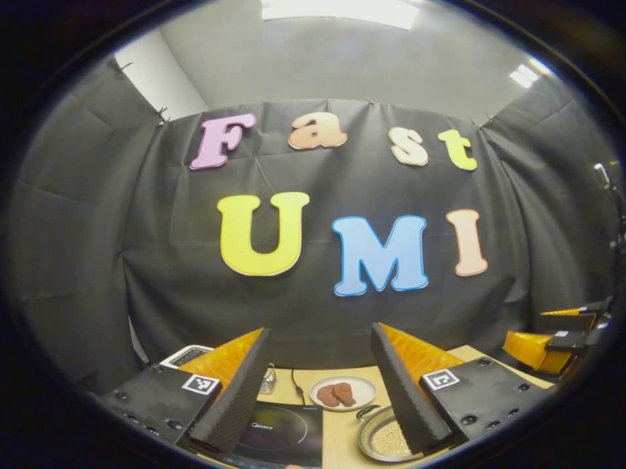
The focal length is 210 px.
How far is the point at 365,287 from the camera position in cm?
72.4

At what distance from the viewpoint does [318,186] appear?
816 mm

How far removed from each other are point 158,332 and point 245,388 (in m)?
0.970

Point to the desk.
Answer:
(341, 432)

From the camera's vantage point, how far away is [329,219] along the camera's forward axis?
2.558ft

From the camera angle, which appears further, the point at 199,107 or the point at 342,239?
the point at 199,107

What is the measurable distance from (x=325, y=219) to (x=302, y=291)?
31.6cm

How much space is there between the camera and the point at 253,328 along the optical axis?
0.694 metres

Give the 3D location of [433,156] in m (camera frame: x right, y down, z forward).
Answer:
(0.617, -0.458, 0.865)

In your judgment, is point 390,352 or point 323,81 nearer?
point 390,352

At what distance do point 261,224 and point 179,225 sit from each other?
36.7 centimetres

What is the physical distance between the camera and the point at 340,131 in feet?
2.967

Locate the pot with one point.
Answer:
(380, 440)

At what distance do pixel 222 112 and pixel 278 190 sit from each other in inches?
31.33

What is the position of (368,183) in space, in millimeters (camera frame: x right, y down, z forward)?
(228, -241, 818)

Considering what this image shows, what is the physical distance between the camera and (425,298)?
69.2 centimetres

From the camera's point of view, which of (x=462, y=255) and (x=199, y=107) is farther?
(x=199, y=107)

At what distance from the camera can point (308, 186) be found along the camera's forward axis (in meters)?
0.817

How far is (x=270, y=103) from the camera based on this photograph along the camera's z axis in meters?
1.004
